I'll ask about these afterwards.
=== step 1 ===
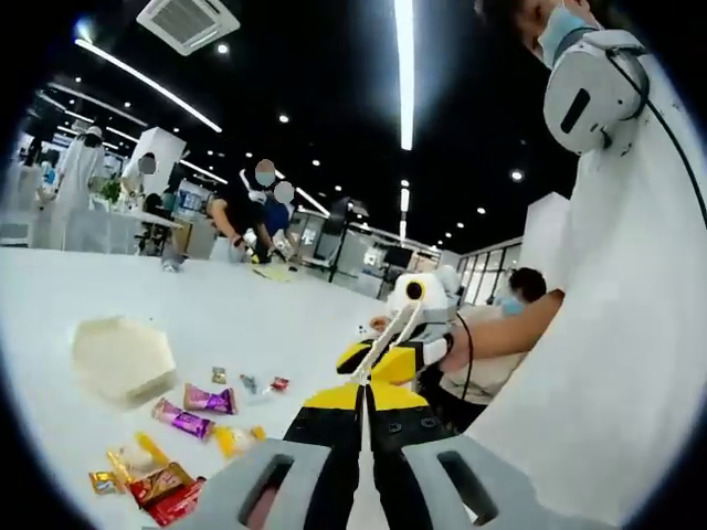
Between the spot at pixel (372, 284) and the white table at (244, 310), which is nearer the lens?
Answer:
the white table at (244, 310)
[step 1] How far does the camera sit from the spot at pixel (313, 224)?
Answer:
6.23 metres
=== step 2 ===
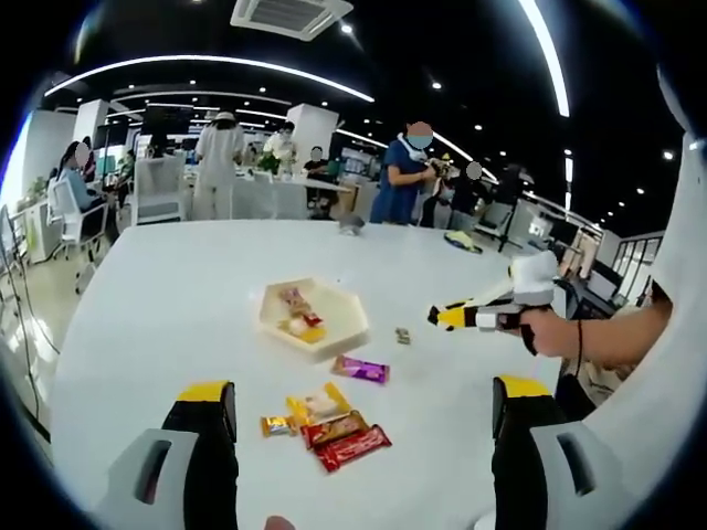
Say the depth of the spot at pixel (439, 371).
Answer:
0.39 metres
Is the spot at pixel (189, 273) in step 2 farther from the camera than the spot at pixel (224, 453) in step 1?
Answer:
yep
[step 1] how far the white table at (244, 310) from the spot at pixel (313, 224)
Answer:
5.80 metres
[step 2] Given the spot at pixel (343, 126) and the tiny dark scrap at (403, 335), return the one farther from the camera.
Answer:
the spot at pixel (343, 126)
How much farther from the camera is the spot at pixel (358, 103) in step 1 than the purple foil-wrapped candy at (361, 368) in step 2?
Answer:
2.07 metres
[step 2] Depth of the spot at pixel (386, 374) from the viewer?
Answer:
0.35 metres
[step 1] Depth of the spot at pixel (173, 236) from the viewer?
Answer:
2.88 metres
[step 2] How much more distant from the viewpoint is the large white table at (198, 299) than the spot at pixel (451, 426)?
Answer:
0.12 metres
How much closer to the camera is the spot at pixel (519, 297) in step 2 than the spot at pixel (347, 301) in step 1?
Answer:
1.19 metres
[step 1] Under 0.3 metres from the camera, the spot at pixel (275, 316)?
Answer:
nope
